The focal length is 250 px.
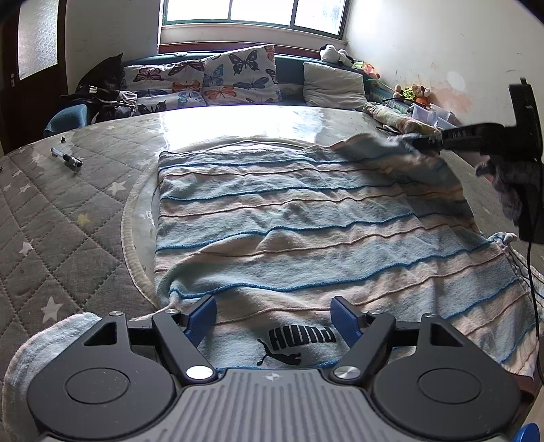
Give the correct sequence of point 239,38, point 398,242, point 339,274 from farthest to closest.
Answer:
point 239,38
point 398,242
point 339,274

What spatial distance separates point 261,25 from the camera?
197.4cm

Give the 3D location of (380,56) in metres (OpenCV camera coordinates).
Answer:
(1.094, -1.912, 1.985)

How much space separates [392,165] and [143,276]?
0.34 m

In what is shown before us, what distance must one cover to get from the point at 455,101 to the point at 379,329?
2.26 meters

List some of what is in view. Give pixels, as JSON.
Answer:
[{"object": "grey quilted mattress", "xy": [51, 221]}, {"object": "white towel", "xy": [41, 343]}]

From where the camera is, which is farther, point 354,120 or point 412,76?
point 412,76

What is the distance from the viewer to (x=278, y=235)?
0.734 ft

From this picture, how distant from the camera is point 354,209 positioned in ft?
0.88

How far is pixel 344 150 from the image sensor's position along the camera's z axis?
0.36 m

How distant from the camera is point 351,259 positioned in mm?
217

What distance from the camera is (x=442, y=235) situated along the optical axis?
25.4 centimetres

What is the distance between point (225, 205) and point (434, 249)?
22.5 cm

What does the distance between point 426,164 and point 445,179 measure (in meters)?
0.04

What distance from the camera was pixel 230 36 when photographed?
1943 millimetres

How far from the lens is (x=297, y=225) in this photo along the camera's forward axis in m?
0.24

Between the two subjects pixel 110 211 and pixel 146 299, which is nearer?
pixel 146 299

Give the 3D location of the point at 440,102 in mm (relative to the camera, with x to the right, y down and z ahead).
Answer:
(1382, -1150, 1575)
